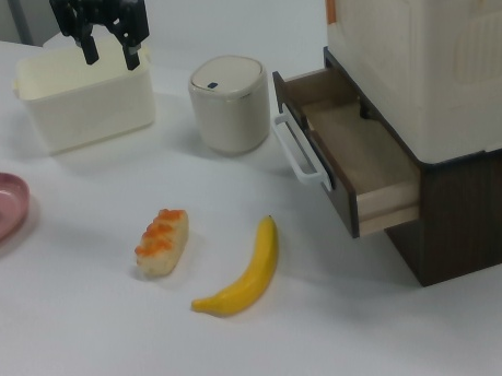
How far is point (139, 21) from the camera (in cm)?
87.7
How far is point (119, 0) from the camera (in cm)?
87.0
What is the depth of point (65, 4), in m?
0.918
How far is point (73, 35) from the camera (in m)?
0.940
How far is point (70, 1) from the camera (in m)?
0.901
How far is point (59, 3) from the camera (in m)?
0.914
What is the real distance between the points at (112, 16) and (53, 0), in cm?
9.5
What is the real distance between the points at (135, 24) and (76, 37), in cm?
11.3
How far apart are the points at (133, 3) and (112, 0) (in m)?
0.031
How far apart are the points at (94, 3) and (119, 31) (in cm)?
4.8
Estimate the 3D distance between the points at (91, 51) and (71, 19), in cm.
5.4
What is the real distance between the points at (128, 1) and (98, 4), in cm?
4.4
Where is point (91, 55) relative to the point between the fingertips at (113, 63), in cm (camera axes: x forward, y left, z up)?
0.7, 3.3, 1.3
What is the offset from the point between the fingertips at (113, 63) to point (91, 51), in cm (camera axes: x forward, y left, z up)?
0.6, 3.3, 1.8
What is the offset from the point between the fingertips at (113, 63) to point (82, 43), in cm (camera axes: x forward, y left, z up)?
-1.1, 4.1, 2.8
